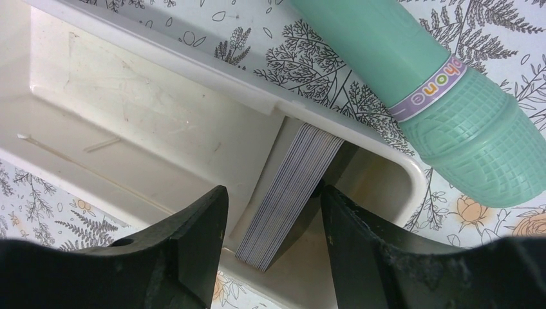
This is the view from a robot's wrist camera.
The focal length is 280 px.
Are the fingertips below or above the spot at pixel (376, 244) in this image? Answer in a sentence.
The fingertips appear above the spot at pixel (376, 244) in the image.
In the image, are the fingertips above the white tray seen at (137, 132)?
No.
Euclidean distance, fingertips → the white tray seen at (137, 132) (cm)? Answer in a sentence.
Measured at the fingertips, my distance to the white tray seen at (137, 132) is 11.7 centimeters.
